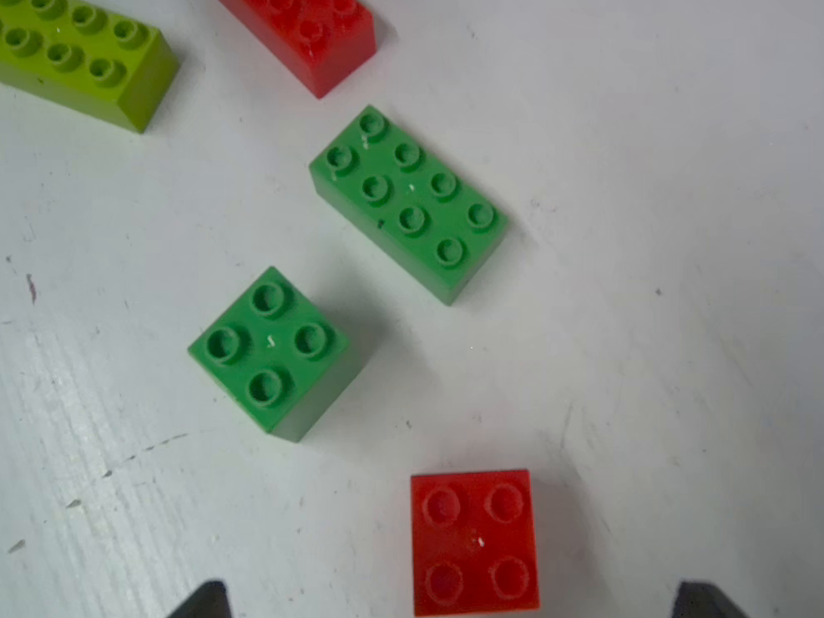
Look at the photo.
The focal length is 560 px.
Input: After turning this image a quarter turn clockwise, is the lime brick near (74, 54) above or below the dark green brick near (386, 183)?
Output: above
Input: To widen the gap between the lime brick near (74, 54) and the dark green brick near (386, 183) by moving only the lime brick near (74, 54), should it be shoved left or right in the image?
Output: left
